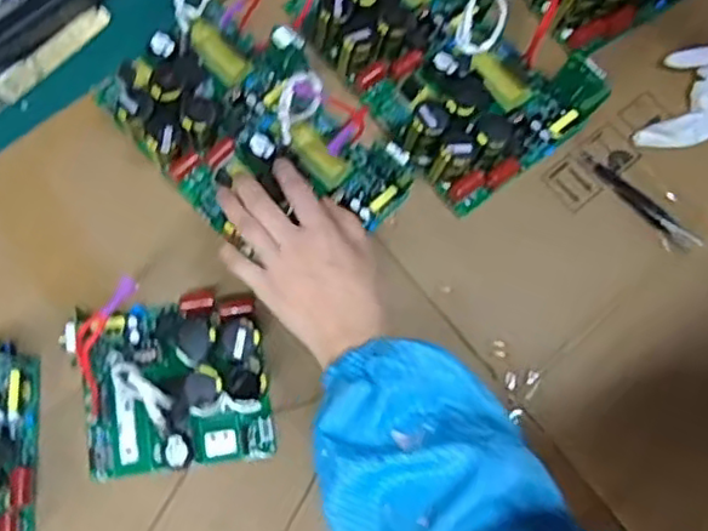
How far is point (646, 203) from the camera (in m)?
0.599
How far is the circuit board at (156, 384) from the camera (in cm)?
54.6
